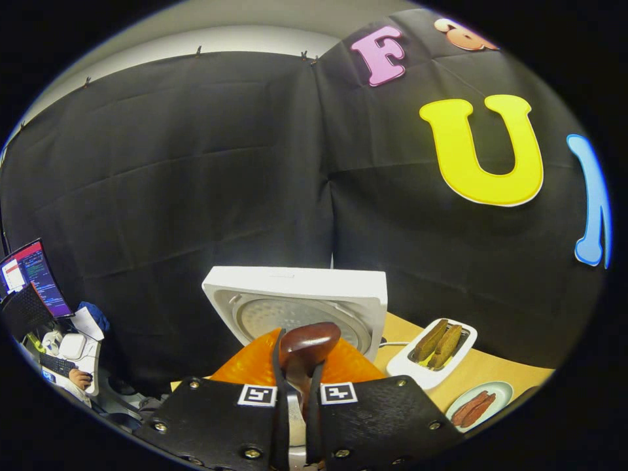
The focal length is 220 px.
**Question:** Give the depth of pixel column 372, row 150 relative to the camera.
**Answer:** 617 millimetres

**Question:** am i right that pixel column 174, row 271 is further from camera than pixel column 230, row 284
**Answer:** yep

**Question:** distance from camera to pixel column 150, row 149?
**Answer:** 527 millimetres

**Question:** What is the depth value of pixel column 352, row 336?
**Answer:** 209 millimetres

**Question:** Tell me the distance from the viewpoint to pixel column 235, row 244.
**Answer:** 723 millimetres

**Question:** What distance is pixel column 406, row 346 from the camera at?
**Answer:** 314 millimetres

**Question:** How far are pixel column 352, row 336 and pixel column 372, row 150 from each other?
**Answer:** 623 millimetres

